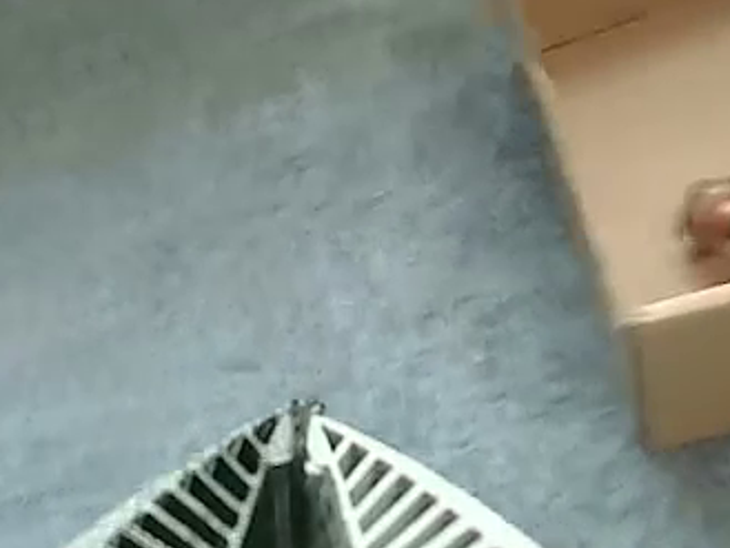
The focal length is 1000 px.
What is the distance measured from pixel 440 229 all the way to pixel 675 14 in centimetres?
10.2

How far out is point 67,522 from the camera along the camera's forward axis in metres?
0.267

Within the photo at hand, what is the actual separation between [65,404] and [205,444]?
5.1 centimetres

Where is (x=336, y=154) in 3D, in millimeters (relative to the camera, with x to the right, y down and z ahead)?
(-9, -39, 323)

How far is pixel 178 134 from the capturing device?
354 millimetres

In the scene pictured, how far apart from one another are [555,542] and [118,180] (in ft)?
0.658

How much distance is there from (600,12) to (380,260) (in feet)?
0.341

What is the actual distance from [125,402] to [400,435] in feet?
0.277

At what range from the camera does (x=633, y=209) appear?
27.0 cm

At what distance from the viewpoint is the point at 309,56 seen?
0.357 m

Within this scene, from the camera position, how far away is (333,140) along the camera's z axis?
0.327m

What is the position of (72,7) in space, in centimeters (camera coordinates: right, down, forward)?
(-12.4, -11.3, 42.6)

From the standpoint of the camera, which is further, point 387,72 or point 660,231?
point 387,72

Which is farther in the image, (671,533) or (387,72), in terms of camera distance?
(387,72)

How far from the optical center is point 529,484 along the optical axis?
23.4cm

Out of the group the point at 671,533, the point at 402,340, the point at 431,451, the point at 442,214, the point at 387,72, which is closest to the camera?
the point at 671,533

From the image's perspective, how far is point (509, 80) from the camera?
1.048 ft

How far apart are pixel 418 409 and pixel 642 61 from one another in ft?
0.425

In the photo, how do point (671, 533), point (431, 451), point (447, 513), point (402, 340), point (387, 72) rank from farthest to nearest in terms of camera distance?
point (387, 72) → point (402, 340) → point (431, 451) → point (671, 533) → point (447, 513)

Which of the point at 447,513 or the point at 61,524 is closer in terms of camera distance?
the point at 447,513

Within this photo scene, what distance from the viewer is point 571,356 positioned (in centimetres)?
25.2

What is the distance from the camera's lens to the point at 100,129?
368 mm

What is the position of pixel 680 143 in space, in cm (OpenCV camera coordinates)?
(8.8, -3.6, 27.9)
